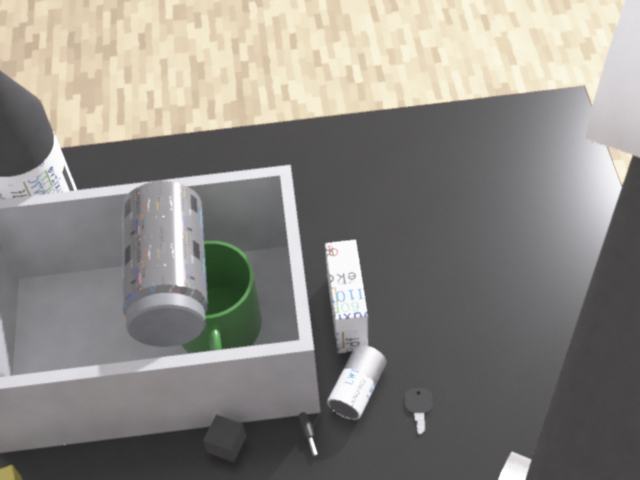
The range from the camera to pixel (505, 281) is 1008 mm.
The range from the camera to pixel (324, 415) is 933 mm.
The range from the camera to the plug at (307, 431) is 914 mm.
The range from the camera to the block at (224, 438) is 895 mm.
The range from the camera to the key at (419, 405) is 931 mm.
The range from the camera to the battery at (357, 382) is 915 mm.
Pixel (101, 244) is at a depth of 1002 mm.
distance from the key at (419, 405) to the block at (224, 438) is roughly 182 mm
